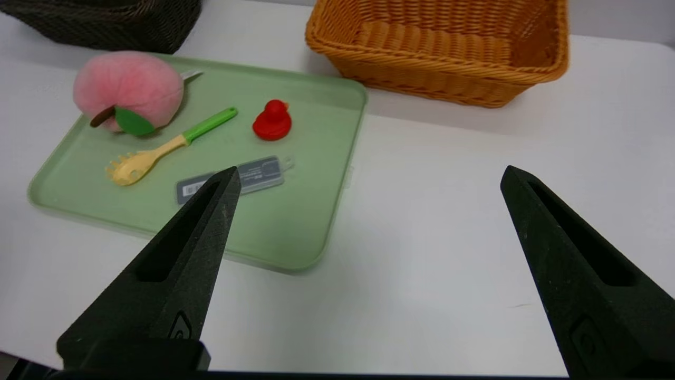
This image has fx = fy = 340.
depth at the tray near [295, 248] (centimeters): 37
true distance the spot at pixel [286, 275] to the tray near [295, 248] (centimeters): 3
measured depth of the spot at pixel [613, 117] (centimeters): 42
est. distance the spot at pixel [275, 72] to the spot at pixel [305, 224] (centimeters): 23
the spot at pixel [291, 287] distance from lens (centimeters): 35
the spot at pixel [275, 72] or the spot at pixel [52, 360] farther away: spot at pixel [275, 72]
